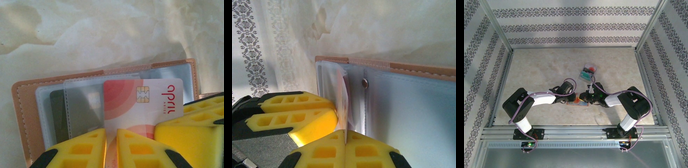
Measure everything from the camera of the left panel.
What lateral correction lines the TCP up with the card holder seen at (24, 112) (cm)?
left by 5.2 cm
